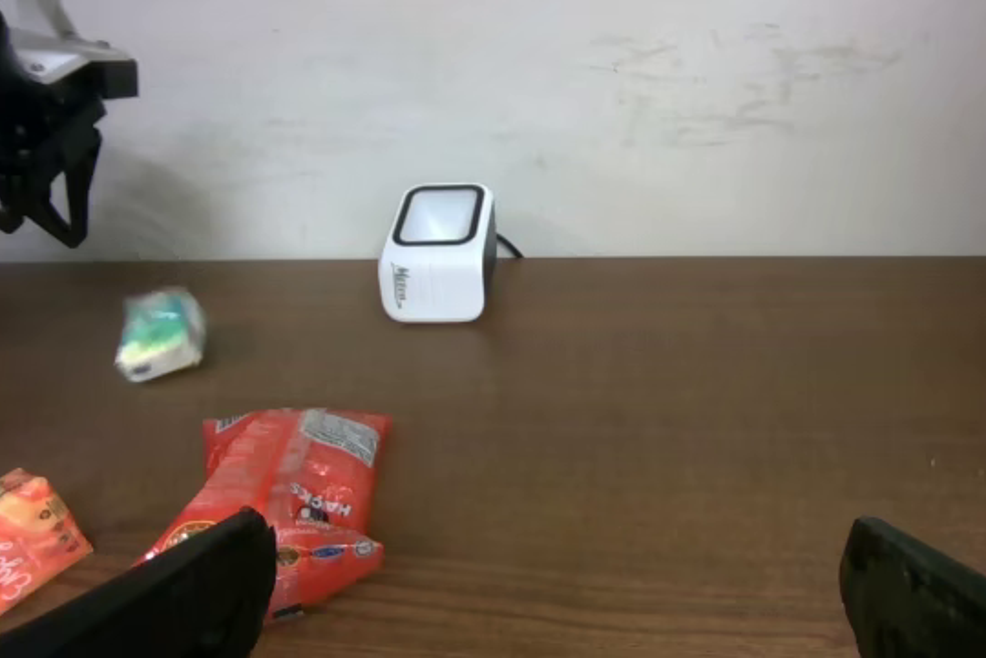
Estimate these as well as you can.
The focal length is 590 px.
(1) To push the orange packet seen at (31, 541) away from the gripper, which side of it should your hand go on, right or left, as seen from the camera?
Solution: right
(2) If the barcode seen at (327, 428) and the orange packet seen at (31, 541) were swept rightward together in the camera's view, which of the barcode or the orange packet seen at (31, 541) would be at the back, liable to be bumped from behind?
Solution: the orange packet
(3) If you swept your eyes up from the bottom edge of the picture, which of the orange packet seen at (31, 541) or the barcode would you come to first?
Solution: the orange packet
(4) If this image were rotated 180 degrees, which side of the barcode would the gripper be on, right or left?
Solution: left
